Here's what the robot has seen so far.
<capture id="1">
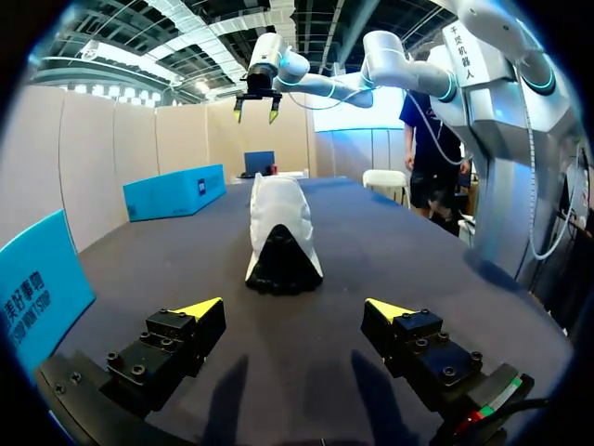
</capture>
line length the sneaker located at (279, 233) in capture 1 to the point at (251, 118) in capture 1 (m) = 2.684
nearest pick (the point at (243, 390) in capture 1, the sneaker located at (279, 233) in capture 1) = point at (243, 390) in capture 1
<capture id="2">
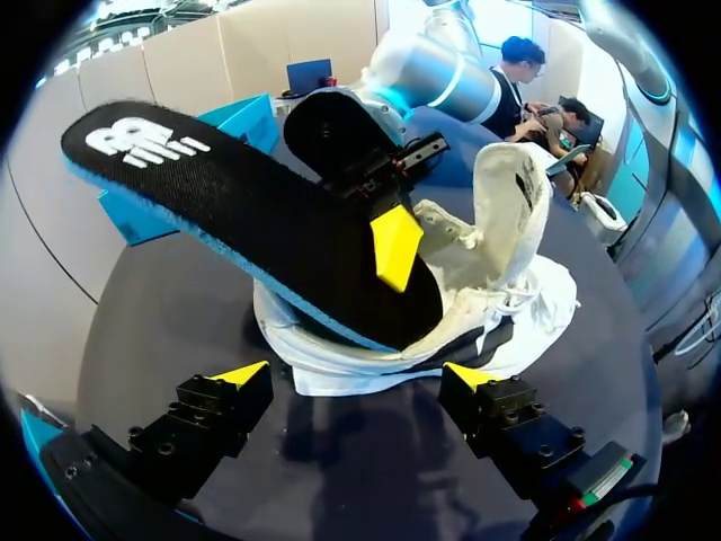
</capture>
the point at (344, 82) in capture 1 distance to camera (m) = 0.676
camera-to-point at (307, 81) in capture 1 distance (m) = 0.610
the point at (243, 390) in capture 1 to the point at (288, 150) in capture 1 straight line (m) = 2.550
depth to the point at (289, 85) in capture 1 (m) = 0.598
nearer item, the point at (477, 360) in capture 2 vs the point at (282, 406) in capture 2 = point at (477, 360) in capture 2
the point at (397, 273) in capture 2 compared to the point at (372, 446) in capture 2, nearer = point at (397, 273) in capture 2
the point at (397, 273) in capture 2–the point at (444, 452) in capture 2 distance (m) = 0.154
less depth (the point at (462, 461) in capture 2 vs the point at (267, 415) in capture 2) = point at (462, 461) in capture 2
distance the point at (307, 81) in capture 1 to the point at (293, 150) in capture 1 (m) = 1.821
